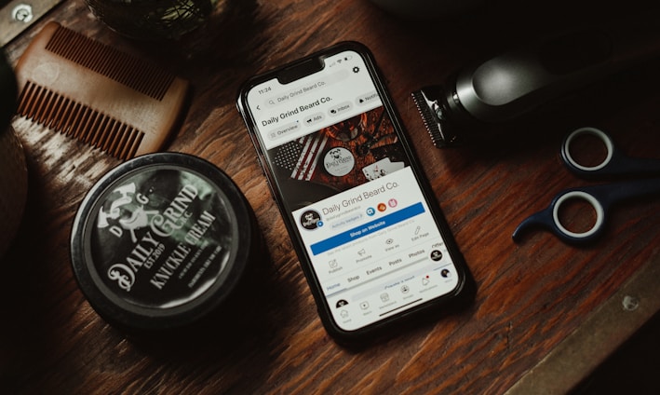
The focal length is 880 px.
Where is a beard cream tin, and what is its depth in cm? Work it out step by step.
Pixel: (162, 242)
Edge pixels: (82, 289), (242, 196)
Size in pixels = sqrt((242 - 82)^2 + (289 - 196)^2) = 185 px
Physical size: about 8.4 cm
Distance from the camera = focal length * physical size / size in pixels = 880 * 8.4 / 185 = 40.0 cm
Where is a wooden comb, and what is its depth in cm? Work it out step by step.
Pixel: (98, 93)
Edge pixels: (18, 61), (174, 123)
Size in pixels = sqrt((174 - 18)^2 + (123 - 61)^2) = 168 px
Physical size: about 8.4 cm
Distance from the camera = focal length * physical size / size in pixels = 880 * 8.4 / 168 = 44.0 cm
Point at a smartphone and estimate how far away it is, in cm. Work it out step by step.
Pixel: (352, 193)
Edge pixels: (296, 61), (405, 319)
Size in pixels = sqrt((405 - 296)^2 + (319 - 61)^2) = 280 px
Physical size: about 13.9 cm
Distance from the camera = focal length * physical size / size in pixels = 880 * 13.9 / 280 = 43.7 cm
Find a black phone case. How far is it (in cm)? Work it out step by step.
Pixel: (421, 178)
Edge pixels: (295, 61), (410, 320)
Size in pixels = sqrt((410 - 295)^2 + (320 - 61)^2) = 283 px
Physical size: about 13.9 cm
Distance from the camera = focal length * physical size / size in pixels = 880 * 13.9 / 283 = 43.2 cm
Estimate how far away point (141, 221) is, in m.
0.402
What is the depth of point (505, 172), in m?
0.447
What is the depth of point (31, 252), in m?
0.439
